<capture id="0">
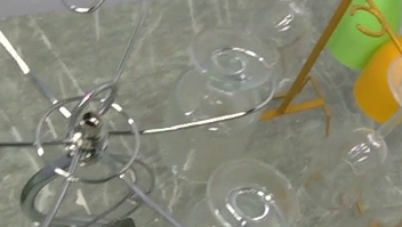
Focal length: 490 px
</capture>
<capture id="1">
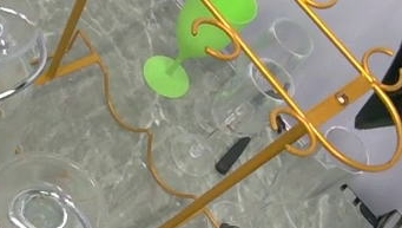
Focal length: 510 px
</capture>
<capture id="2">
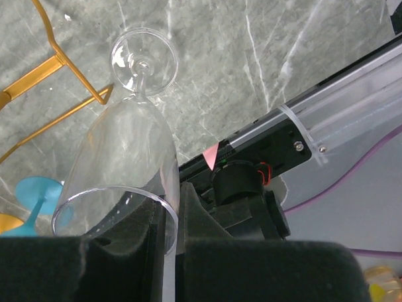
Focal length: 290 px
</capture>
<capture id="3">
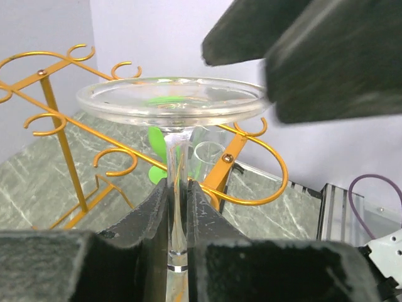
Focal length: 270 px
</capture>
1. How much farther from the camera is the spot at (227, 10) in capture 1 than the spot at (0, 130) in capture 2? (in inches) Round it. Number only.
15
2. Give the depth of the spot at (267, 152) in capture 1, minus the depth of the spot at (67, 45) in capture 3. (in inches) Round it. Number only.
-9
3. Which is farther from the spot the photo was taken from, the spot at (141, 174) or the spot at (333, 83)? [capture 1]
spot at (333, 83)
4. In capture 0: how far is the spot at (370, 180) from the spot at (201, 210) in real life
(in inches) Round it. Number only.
9
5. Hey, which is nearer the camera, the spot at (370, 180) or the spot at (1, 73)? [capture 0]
spot at (370, 180)
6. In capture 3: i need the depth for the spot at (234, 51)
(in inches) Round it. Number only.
5
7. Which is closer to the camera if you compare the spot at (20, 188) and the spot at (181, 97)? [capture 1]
spot at (20, 188)
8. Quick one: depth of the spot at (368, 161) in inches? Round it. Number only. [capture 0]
17
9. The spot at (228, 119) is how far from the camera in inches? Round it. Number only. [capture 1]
27
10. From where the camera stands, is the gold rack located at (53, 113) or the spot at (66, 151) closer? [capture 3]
gold rack located at (53, 113)
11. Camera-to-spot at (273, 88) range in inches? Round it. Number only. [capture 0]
13
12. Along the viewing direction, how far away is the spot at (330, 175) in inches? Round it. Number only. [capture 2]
16
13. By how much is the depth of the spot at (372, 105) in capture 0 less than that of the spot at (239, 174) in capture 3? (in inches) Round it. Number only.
6
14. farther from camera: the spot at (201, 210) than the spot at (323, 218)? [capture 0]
no
